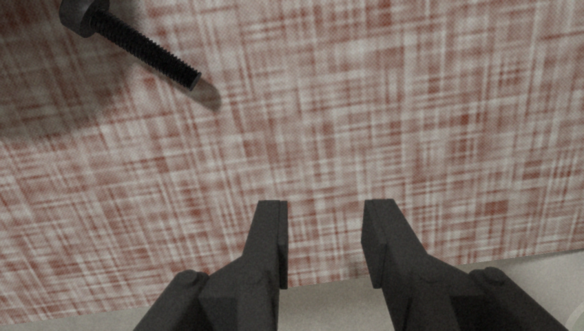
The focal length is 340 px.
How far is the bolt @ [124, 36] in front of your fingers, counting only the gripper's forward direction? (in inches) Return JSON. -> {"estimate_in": 3.0}
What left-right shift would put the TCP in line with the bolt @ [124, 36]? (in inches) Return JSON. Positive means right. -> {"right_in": -3.6}
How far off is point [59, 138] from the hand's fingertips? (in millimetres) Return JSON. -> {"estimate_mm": 173}
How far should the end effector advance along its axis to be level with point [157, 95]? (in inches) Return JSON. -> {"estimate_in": 3.6}
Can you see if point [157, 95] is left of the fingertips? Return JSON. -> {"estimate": true}
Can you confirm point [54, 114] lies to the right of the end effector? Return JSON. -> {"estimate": false}
